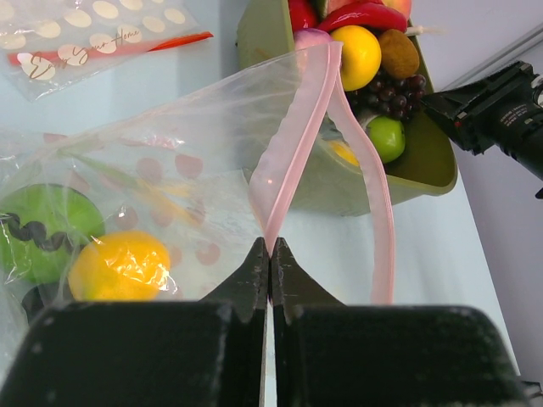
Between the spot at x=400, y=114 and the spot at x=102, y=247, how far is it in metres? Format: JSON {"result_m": 0.411}
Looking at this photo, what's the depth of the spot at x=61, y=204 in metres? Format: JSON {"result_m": 0.299}
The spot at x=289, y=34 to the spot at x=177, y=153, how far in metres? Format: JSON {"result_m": 0.183}
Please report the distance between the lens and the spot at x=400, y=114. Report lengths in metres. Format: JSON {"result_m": 0.469}
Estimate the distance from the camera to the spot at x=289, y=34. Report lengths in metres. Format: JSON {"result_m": 0.351}
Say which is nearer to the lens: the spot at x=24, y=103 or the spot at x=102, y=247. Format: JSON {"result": "spot at x=102, y=247"}
